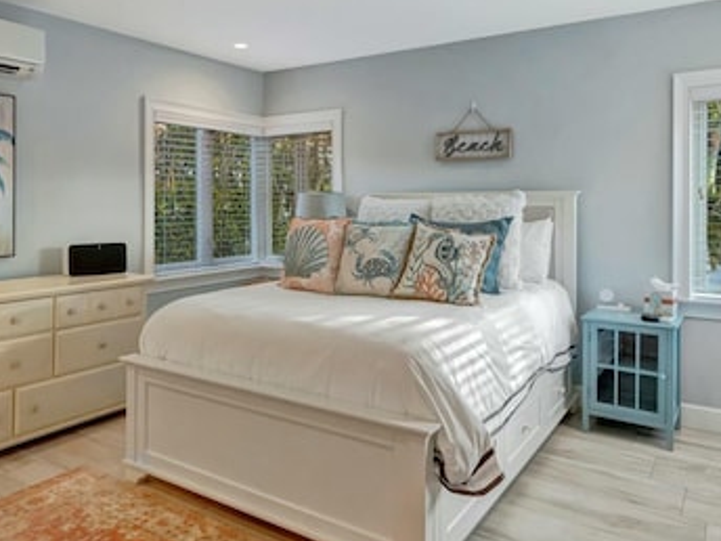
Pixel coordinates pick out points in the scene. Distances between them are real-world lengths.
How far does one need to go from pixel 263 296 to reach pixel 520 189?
197cm

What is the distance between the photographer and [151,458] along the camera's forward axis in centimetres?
279

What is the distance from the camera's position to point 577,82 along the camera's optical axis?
3.69 meters

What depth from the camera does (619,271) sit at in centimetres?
367

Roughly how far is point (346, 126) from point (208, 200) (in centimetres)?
128

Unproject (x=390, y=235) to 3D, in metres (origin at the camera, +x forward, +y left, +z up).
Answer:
(3.23, -0.16, 0.20)

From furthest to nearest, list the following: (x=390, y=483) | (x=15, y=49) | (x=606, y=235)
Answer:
(x=606, y=235)
(x=15, y=49)
(x=390, y=483)

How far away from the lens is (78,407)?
345 centimetres

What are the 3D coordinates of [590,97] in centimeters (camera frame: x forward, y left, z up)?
(365, -145, 111)

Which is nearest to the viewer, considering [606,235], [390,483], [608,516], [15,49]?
[390,483]

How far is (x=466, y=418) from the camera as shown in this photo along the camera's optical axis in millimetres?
2091

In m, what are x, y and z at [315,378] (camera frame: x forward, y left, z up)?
(2.27, 0.17, -0.39)

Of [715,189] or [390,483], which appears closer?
[390,483]

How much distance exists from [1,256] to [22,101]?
924 millimetres

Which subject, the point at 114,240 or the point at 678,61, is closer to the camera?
the point at 678,61

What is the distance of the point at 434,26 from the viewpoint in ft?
12.2

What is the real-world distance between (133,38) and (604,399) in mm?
3810

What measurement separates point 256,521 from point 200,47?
3234 mm

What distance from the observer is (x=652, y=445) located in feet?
10.9

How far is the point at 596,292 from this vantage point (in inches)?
148

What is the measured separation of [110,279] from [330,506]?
6.86 ft

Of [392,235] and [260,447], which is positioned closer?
[260,447]

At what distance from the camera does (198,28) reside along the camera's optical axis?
3.73m
